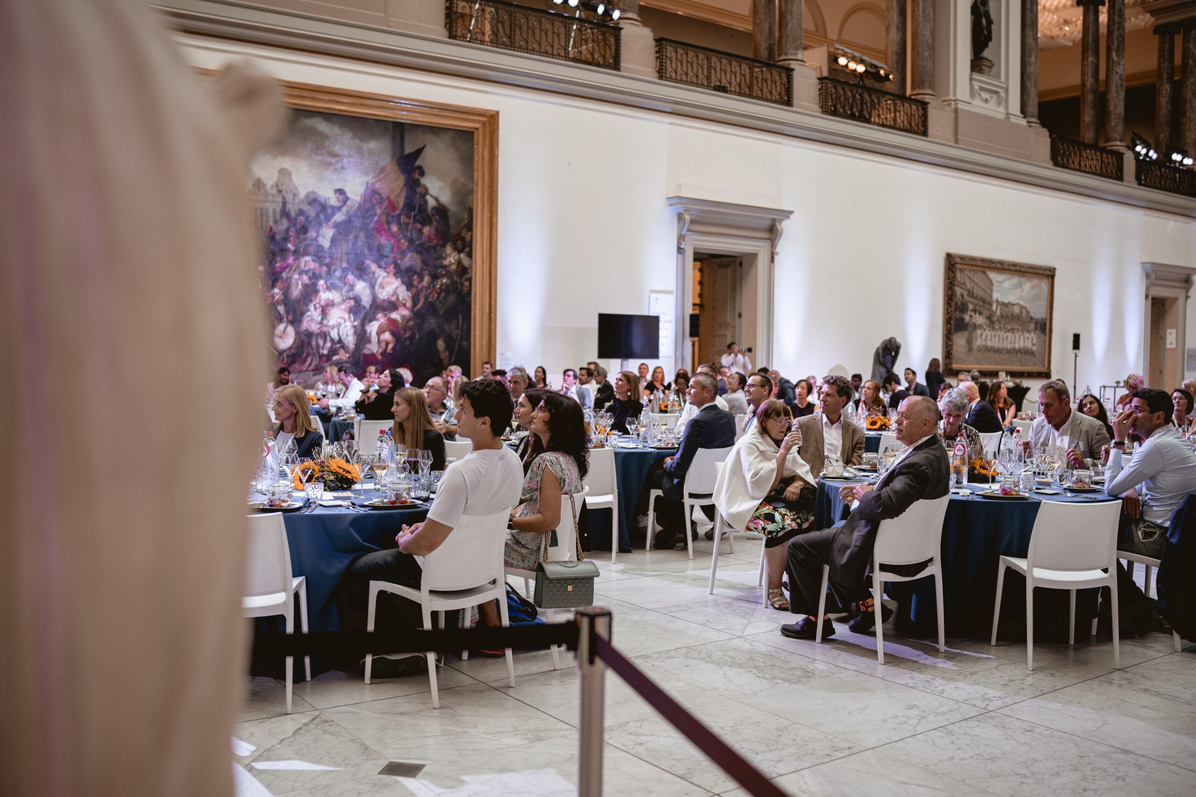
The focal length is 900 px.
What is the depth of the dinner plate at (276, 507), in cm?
448.4
